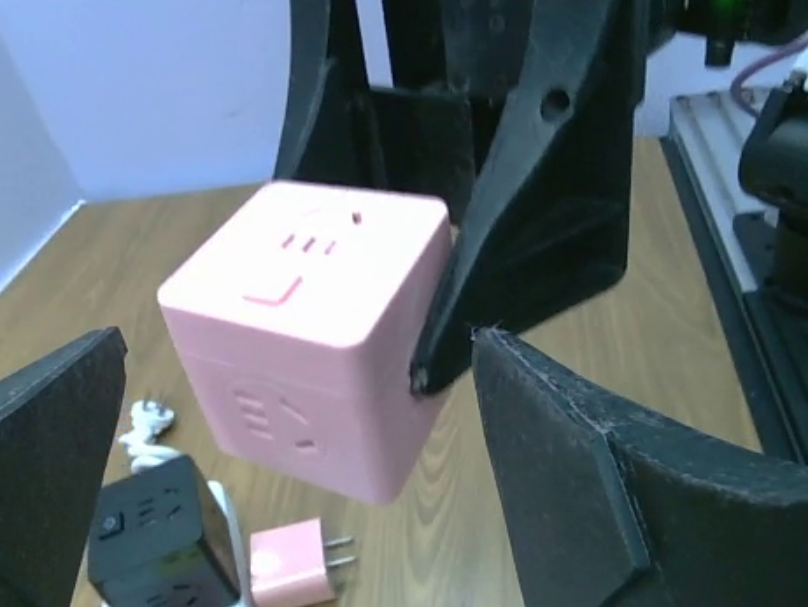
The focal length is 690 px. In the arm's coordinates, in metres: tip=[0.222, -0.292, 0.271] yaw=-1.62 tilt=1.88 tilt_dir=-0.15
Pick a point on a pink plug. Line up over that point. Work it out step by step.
Pink plug: at (295, 567)
Going straight down, the gripper lands at: (307, 362)
Gap right in the picture ≈ -0.076 m
Gap up in the picture ≈ 0.104 m (as if seen from straight overhead; perspective puts the point's pixel below the landing spot)
Picture right, in the arm's axes = (cos(yaw), sin(yaw)) = (cos(-1.62), sin(-1.62)) = (-0.049, -0.999)
Picture up, in the arm's axes = (-sin(yaw), cos(yaw)) = (0.999, -0.049)
Move = gap right * picture right + gap up * picture up = -0.076 * (-0.049, -0.999) + 0.104 * (0.999, -0.049) = (0.108, 0.071) m
Goal = tip + move = (0.222, -0.292) + (0.108, 0.071) = (0.330, -0.221) m
Distance to move = sqrt(0.108^2 + 0.071^2) = 0.129 m
Lined up to begin with (within 0.02 m)? 0.129 >= 0.02, so no
